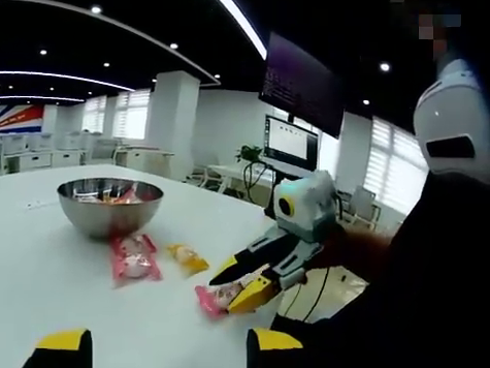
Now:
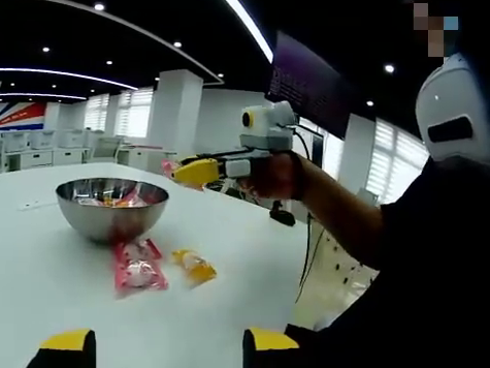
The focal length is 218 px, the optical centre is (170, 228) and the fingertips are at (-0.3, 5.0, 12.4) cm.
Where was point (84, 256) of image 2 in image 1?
[83, 252]
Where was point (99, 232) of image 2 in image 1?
[98, 228]
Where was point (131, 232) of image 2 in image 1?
[128, 227]
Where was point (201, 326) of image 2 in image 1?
[195, 316]
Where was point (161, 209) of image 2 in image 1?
[156, 205]
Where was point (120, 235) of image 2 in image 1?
[117, 230]
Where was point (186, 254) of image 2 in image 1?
[179, 248]
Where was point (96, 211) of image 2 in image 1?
[95, 208]
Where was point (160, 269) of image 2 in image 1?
[155, 262]
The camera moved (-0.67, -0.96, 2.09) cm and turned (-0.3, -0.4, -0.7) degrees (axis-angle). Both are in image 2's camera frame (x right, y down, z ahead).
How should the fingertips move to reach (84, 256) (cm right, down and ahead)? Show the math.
In image 1: (83, 252)
Lens distortion: small
Corrected for the turn = (83, 252) rotated by (0.3, 0.4, 0.7) degrees = (85, 250)
Shift in y = 250 - 256 = -6 px, too small to triangulate
Depth by eye ≈ 32.3 cm
Right of the camera ≈ -13.6 cm
Down from the camera ≈ 4.5 cm
From the fingertips = (right, down, depth) - fingertips = (-13.6, 4.5, 32.3) - (-0.3, 5.0, 12.4) = (-13.3, -0.5, 19.9) cm
Between the fingers? no
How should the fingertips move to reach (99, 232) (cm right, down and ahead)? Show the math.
In image 1: (98, 228)
Lens distortion: small
Corrected for the turn = (98, 228) rotated by (0.3, 0.4, 0.7) degrees = (100, 226)
Shift in y = 226 - 232 = -6 px, too small to triangulate
Depth by eye ≈ 31.3 cm
Right of the camera ≈ -10.5 cm
Down from the camera ≈ 0.6 cm
From the fingertips = (right, down, depth) - fingertips = (-10.5, 0.6, 31.3) - (-0.3, 5.0, 12.4) = (-10.2, -4.4, 18.9) cm
Between the fingers? no
